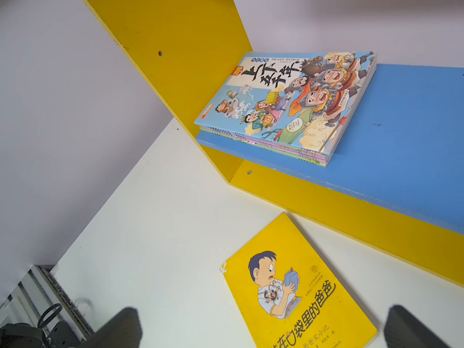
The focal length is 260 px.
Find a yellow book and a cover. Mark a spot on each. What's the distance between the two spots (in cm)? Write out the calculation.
Yellow book: pixel (310, 328), depth ≈ 34.8 cm
Cover: pixel (285, 101), depth ≈ 36.8 cm
Gap across the image ≈ 29.4 cm
Depth gap = 36.8 - 34.8 = 2.0 cm
Straight-line distance = √(gap across the image² + depth gap²) = √(29.4² + 2.0²) = 29.5 cm
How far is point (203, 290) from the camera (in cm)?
44.1
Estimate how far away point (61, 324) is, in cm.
49.8
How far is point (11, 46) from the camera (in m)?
0.508
